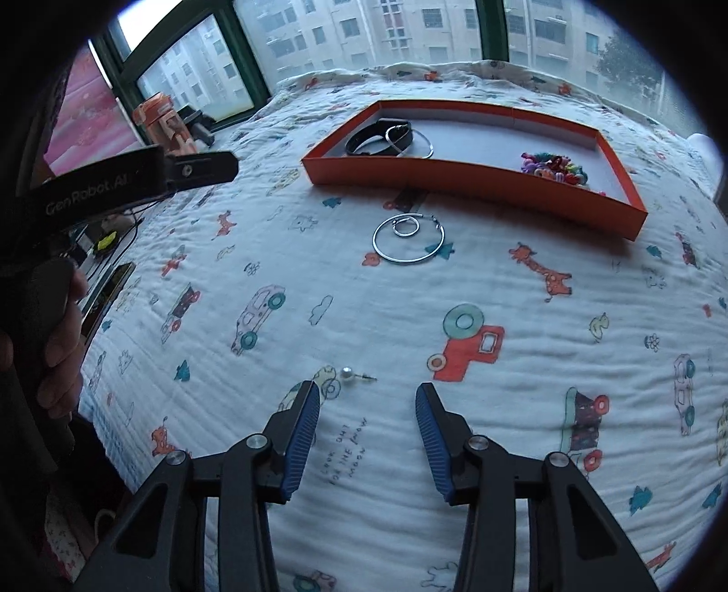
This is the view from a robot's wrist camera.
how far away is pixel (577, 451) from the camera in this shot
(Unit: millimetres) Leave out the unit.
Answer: 91
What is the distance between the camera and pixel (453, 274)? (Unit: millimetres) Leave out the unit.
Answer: 161
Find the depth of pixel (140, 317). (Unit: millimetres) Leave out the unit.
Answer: 213
